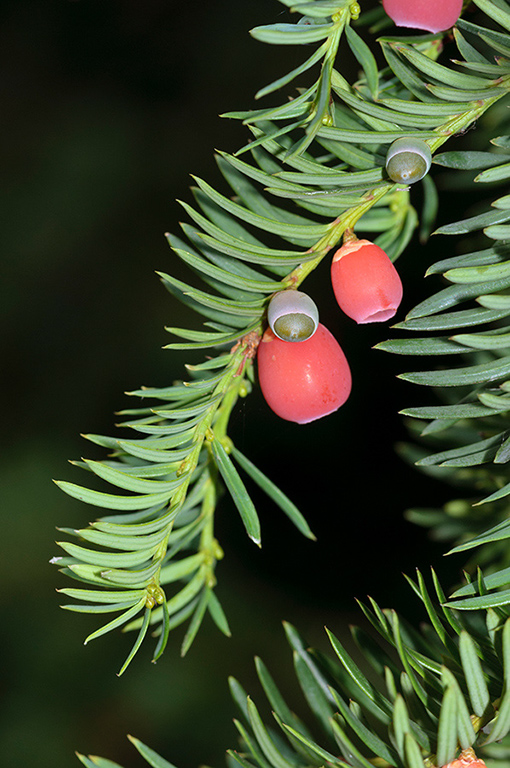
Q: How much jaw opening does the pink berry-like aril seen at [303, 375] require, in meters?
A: 0.011 m
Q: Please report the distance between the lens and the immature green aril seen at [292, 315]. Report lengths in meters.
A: 0.117 m
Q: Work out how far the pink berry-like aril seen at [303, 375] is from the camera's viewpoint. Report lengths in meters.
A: 0.121 m
